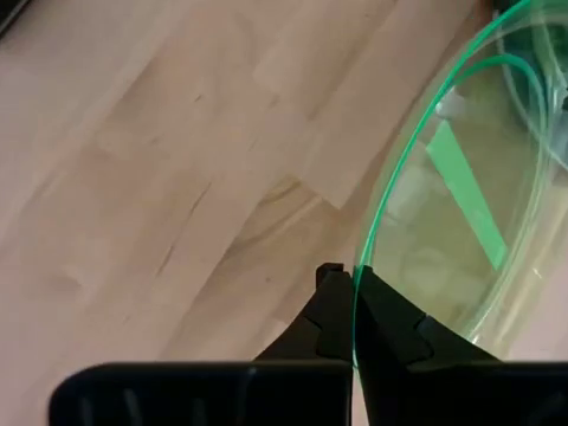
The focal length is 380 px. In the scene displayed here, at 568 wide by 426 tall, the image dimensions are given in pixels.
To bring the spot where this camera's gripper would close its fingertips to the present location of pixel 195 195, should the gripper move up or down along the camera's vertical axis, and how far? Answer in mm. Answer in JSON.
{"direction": "up", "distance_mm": 29}

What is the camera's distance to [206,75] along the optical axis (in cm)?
21.6

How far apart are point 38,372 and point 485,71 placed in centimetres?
31.5

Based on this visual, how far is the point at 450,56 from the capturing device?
0.250 m

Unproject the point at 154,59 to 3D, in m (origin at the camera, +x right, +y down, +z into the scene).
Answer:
(-0.068, -0.081, 0.209)

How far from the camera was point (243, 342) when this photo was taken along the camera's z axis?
235 millimetres

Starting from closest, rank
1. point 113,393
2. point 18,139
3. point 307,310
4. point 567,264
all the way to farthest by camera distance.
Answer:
point 113,393 → point 307,310 → point 18,139 → point 567,264

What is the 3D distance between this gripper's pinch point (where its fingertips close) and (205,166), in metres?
0.138

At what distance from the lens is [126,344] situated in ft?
0.719

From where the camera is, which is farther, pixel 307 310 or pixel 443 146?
pixel 443 146

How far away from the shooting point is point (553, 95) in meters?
0.252

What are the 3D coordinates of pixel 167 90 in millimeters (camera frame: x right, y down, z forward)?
(-62, -65, 212)

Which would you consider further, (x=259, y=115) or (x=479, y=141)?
(x=479, y=141)

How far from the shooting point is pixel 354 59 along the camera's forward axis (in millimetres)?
235

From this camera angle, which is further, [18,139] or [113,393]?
[18,139]

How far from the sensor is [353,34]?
0.233m

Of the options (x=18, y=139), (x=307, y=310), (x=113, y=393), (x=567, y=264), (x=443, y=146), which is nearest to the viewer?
(x=113, y=393)

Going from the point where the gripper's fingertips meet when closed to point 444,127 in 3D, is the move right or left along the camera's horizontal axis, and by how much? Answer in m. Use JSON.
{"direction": "right", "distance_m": 0.085}

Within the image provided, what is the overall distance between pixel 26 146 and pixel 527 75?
301mm

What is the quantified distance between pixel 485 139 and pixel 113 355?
26.8 centimetres

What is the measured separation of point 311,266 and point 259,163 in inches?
2.80

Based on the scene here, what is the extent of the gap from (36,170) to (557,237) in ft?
1.164

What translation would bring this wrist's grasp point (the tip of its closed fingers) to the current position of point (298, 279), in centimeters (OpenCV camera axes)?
(-1.1, 2.2, 13.2)

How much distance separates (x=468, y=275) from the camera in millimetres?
265

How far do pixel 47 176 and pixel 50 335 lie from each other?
0.082 metres

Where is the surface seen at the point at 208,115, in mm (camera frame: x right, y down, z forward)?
(-41, -54, 218)

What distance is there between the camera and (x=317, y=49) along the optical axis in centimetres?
22.9
